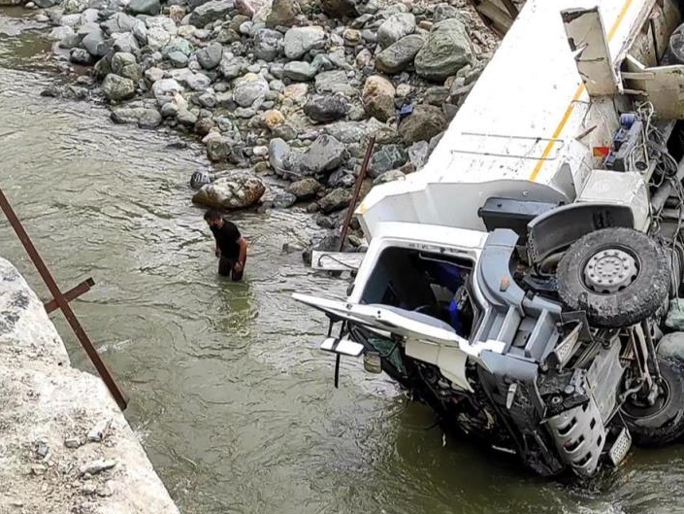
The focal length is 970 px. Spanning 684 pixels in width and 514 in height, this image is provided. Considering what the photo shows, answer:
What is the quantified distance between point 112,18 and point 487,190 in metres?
9.66

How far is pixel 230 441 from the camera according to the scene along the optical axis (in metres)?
7.30

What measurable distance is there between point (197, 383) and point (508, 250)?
3309mm

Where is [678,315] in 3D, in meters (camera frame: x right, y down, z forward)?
(2.55, 0.44, 7.30)

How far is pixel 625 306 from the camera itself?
5.40m

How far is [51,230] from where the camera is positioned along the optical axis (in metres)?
10.0

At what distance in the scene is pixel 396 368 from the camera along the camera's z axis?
6071 millimetres

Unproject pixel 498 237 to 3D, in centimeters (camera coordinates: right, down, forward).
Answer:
(93, -11, 575)

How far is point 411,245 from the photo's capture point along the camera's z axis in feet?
19.6

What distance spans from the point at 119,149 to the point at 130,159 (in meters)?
0.32

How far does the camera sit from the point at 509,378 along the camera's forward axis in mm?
5291

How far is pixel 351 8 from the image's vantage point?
42.2ft

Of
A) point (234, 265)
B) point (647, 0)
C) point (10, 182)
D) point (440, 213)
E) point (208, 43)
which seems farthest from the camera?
point (208, 43)

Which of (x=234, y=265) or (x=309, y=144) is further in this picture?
(x=309, y=144)

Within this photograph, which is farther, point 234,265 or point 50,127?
point 50,127

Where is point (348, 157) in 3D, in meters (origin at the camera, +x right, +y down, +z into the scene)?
(0.07, -1.07, 10.48)

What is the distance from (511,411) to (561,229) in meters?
1.23

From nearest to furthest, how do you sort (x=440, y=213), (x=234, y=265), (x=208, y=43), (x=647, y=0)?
(x=440, y=213)
(x=647, y=0)
(x=234, y=265)
(x=208, y=43)

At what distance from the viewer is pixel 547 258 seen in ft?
19.7

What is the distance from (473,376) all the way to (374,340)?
0.65 metres

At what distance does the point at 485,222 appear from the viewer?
617 centimetres

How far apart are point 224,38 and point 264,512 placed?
8.23 metres
